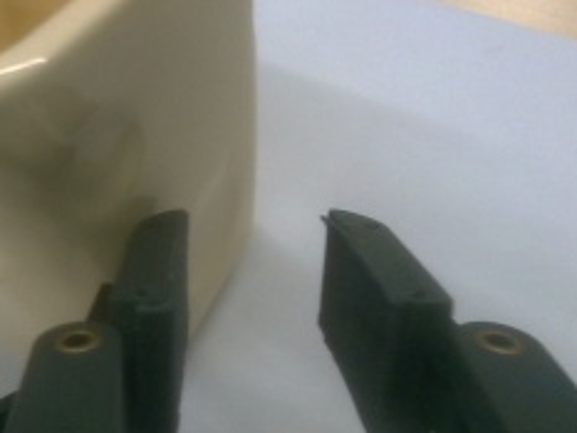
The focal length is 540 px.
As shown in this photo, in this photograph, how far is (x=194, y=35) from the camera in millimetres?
94

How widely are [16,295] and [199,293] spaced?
0.067 metres

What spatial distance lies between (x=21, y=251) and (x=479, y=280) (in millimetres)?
141

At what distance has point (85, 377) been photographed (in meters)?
0.060

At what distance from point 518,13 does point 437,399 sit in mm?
281

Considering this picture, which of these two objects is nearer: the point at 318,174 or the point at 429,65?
the point at 318,174

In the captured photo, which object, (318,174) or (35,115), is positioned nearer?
(35,115)

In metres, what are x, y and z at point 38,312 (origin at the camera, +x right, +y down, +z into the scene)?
(-0.042, 0.016, 0.086)

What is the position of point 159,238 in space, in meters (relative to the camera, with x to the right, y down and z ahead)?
(-0.021, 0.004, 0.086)

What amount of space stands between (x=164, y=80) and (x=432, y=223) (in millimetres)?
126

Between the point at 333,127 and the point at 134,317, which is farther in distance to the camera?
the point at 333,127

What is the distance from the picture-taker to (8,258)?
0.288 feet

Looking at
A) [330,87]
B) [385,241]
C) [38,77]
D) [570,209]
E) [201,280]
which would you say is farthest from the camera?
[330,87]

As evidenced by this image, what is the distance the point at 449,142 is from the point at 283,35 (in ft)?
0.305

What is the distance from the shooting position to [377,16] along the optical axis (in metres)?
0.266

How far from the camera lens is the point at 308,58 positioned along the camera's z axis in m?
0.245

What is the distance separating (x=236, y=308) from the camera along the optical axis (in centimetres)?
16.9

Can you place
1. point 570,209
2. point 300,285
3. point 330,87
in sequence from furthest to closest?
point 330,87 > point 570,209 > point 300,285

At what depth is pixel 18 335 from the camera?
0.368 ft

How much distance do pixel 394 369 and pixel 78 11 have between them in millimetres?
66

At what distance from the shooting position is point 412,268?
8.4cm

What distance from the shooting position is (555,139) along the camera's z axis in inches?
8.65

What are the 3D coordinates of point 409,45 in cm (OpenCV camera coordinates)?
(5.3, -7.7, 25.3)
